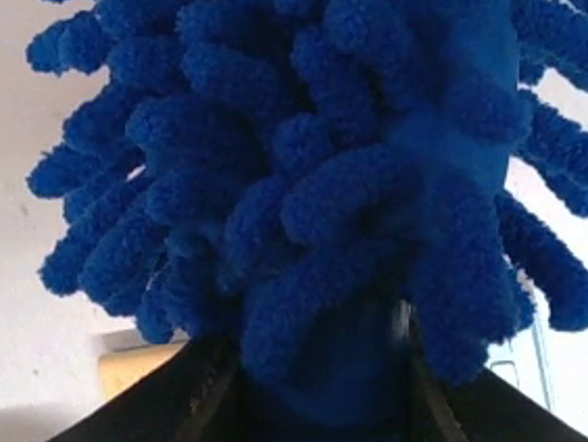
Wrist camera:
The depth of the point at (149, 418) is 0.091 metres.
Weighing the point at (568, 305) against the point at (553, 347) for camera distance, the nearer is the point at (568, 305).
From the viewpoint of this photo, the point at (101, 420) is 0.091 metres away.
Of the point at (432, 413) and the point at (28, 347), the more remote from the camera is the point at (28, 347).
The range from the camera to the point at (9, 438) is 0.346 metres.
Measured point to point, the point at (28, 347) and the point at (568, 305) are 0.268 metres apart.
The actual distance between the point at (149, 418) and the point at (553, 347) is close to 0.213 metres.
